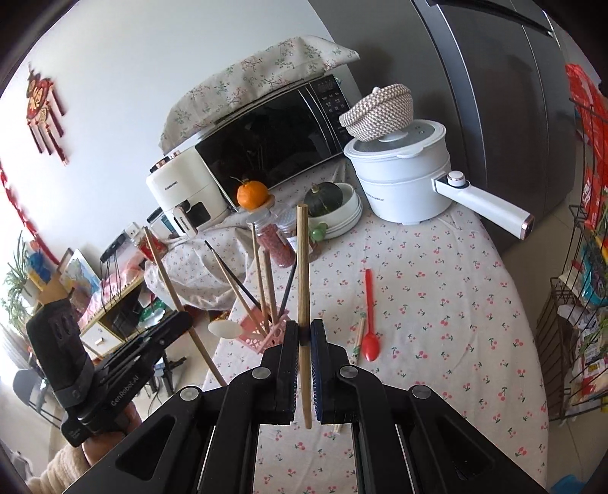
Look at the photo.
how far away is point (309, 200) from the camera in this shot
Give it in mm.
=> 551 millimeters
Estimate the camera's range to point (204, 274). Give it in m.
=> 0.789 meters
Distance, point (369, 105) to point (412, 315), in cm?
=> 38.2 centimeters
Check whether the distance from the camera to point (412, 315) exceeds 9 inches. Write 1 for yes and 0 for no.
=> 1
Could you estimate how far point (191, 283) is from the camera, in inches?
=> 31.6 inches
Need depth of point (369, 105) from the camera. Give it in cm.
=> 34.9 centimeters
